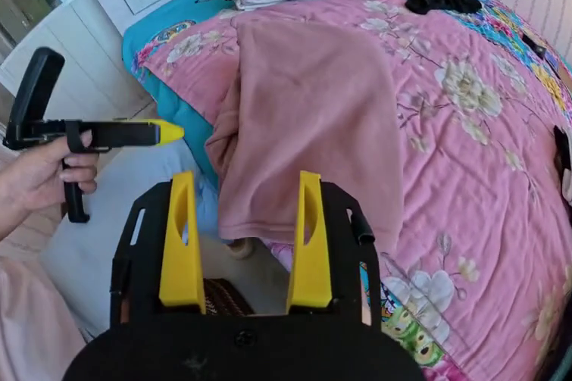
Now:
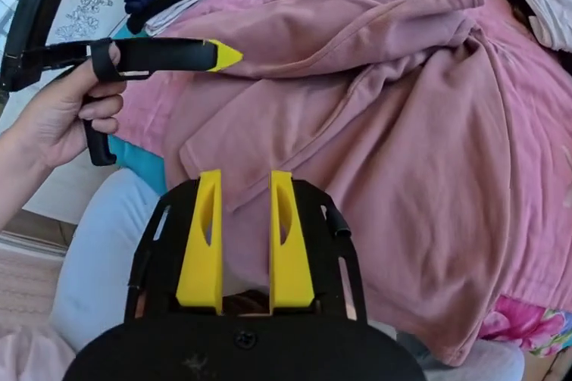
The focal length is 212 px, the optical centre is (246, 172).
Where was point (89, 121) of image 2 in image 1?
moved
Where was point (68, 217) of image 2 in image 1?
hidden
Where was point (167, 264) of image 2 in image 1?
on the gripper
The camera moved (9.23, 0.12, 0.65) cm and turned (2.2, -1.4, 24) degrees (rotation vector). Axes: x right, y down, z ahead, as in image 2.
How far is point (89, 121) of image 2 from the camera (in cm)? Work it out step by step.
Match in image 1: it moved, so can't triangulate
Depth ≈ 16.7 cm
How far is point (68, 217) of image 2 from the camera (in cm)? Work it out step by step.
Match in image 1: hidden, so can't triangulate
Depth ≈ 104.3 cm
